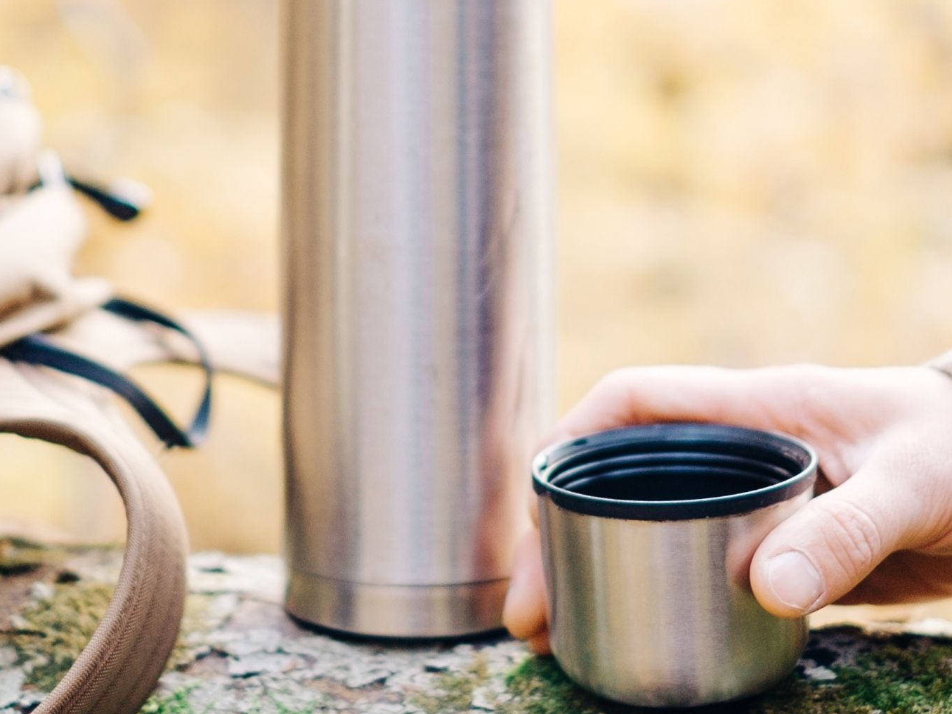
### The stainless steel thermos is how far from the camera? I need it in cm. Just the number.
58.5

### How far does the point at (346, 286) lie from the point of view of this shot? I need it in cm. Just the number.
59.5

### Need depth of the black fabric loop on backpack seen at (124, 381) from the camera. I need it in cm. Just the number.
63.7

### Tell me how far it is between the black fabric loop on backpack seen at (124, 381) and the metal cup seen at (667, 559). I need it in cm. Just the number.
19.8

### How far would I have to move to get from the point at (311, 693) to the stainless steel thermos seen at (414, 146) in a straight line? I need it in cm. Just the number.
15.8

### Estimate how far from the lens the metal cup is. I need it in cm. Just the number.
51.7

### What is the direct line distance between the point at (334, 422) and the point at (441, 355)? I need it in cm. Just the number.
3.9

